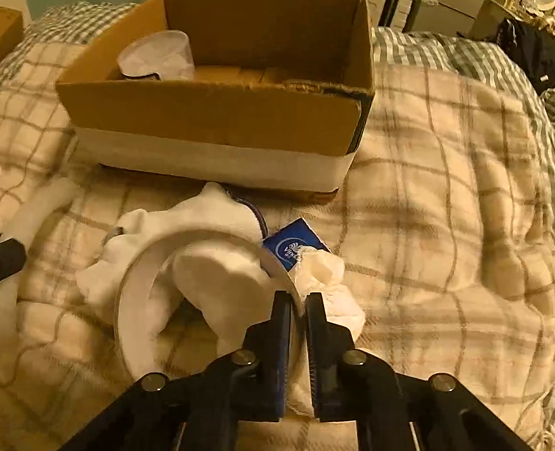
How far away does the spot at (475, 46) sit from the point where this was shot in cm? 30 cm
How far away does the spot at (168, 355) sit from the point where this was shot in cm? 17 cm
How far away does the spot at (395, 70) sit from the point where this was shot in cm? 28 cm
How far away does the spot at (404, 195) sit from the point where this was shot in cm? 21 cm
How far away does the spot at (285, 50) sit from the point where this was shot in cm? 28 cm
